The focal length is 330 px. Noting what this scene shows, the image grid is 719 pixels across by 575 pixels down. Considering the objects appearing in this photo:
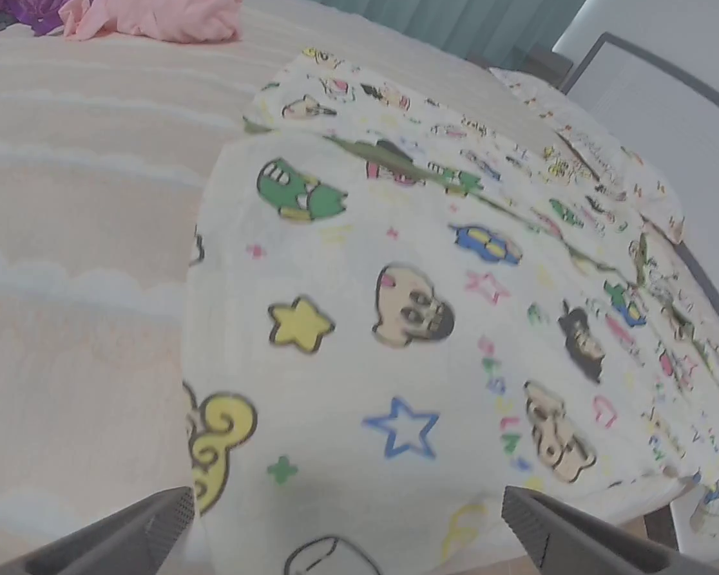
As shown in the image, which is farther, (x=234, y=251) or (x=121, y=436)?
(x=234, y=251)

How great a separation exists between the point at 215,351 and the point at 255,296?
0.027m

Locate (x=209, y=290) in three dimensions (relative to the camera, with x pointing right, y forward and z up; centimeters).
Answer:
(-5.5, 11.6, 0.0)

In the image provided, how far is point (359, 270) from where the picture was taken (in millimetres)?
150

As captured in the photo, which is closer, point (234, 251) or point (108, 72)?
point (234, 251)

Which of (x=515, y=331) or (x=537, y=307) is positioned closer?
(x=515, y=331)

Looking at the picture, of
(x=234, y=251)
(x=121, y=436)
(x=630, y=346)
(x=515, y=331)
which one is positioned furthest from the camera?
(x=630, y=346)

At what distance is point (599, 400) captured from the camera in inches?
6.55

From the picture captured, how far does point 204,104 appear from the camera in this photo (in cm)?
21.4

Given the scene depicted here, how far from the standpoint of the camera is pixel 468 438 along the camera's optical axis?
11.9 centimetres

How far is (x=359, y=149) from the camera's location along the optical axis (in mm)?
230

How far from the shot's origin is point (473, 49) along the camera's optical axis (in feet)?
4.759

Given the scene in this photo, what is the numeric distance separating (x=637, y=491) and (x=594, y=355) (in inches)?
3.84

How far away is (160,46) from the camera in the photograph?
0.276m

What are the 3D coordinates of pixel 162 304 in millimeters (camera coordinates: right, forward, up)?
(-69, 106, -5)

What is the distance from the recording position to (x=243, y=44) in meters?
0.344

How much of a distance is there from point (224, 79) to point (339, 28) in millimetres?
576

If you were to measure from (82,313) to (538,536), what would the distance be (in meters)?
0.153

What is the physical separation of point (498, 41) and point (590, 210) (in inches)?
61.64

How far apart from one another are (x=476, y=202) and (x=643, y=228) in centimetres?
37.5

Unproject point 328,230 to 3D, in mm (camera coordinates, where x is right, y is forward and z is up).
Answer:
(-14, 159, 27)

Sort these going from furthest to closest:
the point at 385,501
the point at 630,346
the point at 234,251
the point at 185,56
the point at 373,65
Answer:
the point at 373,65 → the point at 185,56 → the point at 630,346 → the point at 234,251 → the point at 385,501

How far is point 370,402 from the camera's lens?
11.2 cm
